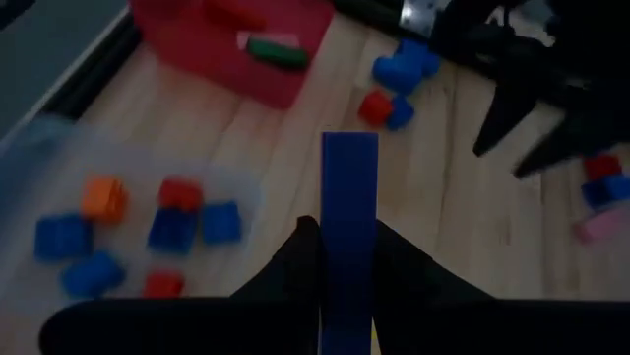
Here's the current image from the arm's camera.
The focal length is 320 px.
width of the small red block at pixel (377, 107) in scene (cm) = 3.4
point-to-point distance the orange block at pixel (105, 197)–the small red block at pixel (377, 107) (cm) = 28.0
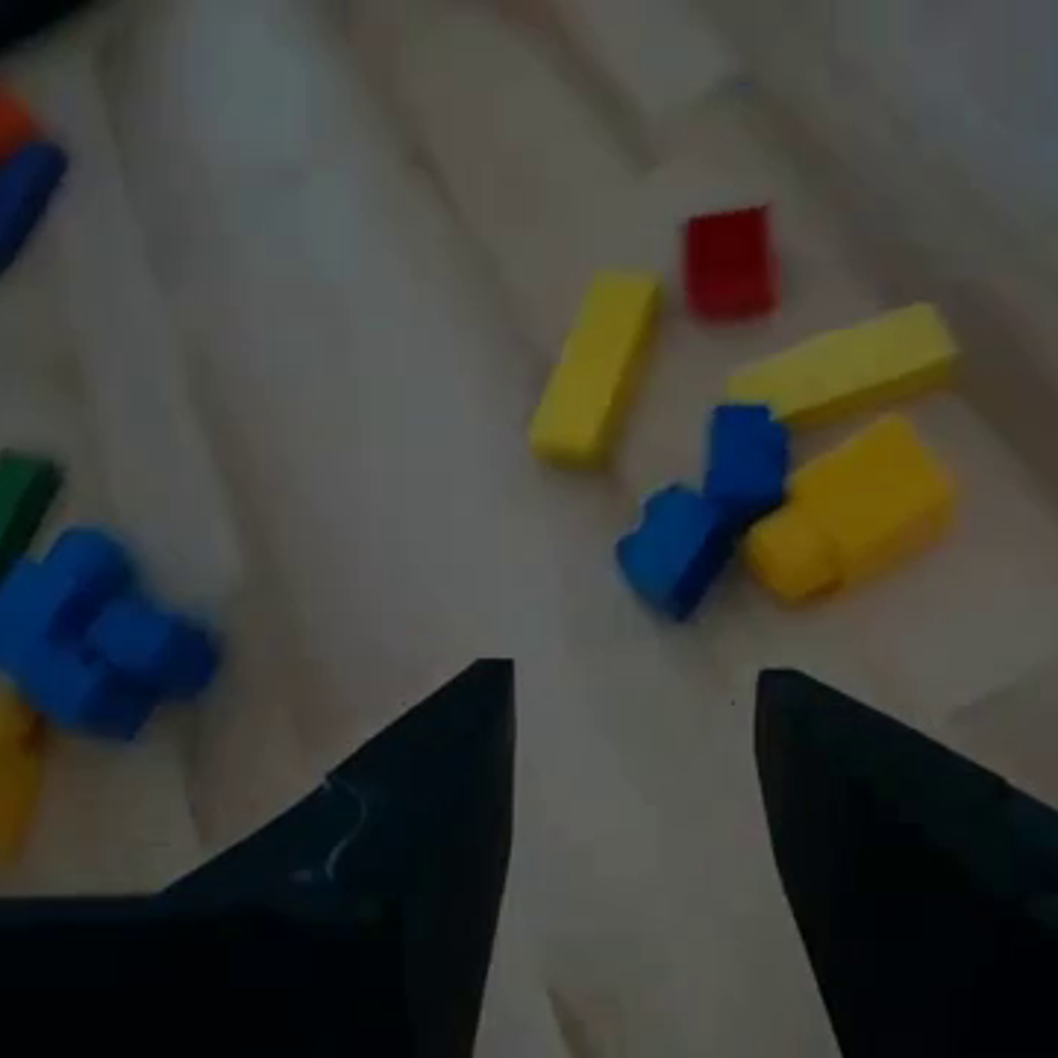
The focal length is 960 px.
width of the small blue block at pixel (151, 645) in scene (cm) = 2.5
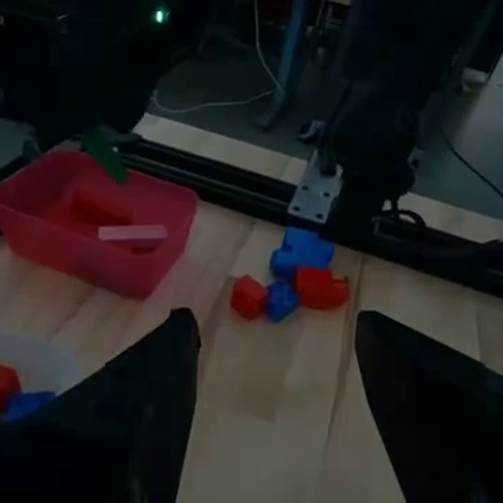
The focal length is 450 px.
width of the red block at pixel (249, 292) in scene (cm) = 3.9
